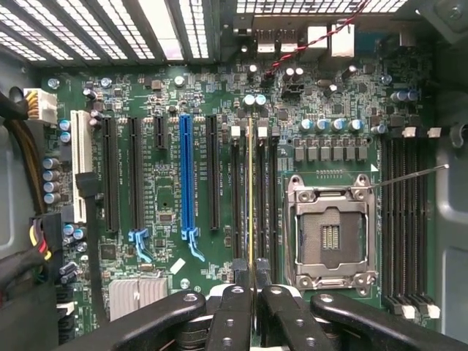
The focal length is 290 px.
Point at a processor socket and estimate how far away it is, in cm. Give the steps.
Pixel: (330, 219)
Edges: (286, 235), (374, 234)
Span in pixels = √((374 − 286)² + (235 − 234)²) = 88 px
True span ≈ 7.6 cm
Distance = focal length × true span / span in pixels = 290 × 7.6 / 88 = 25.0 cm
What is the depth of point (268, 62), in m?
0.235
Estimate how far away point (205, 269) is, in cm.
23.9
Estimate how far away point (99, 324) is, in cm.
23.3
